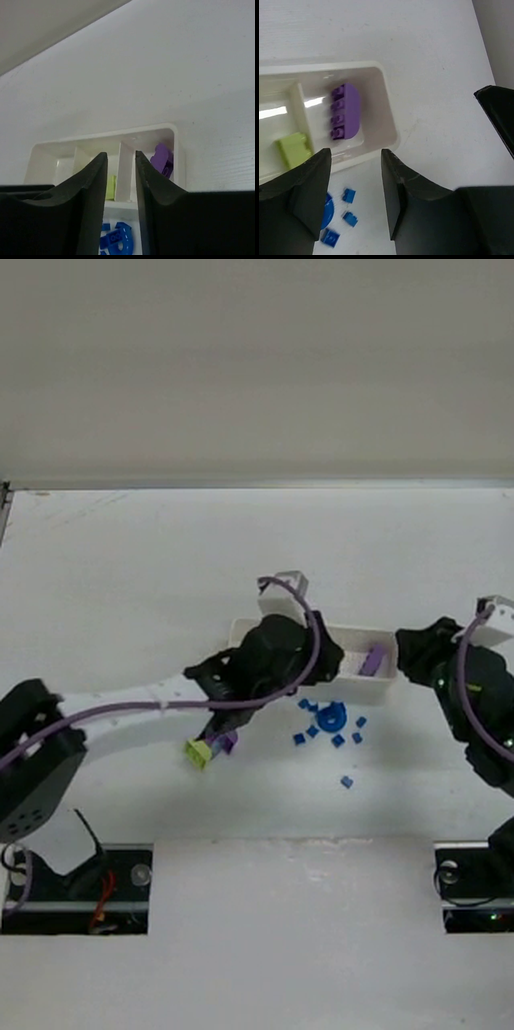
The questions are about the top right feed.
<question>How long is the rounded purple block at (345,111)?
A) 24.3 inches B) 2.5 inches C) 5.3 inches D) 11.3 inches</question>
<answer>B)</answer>
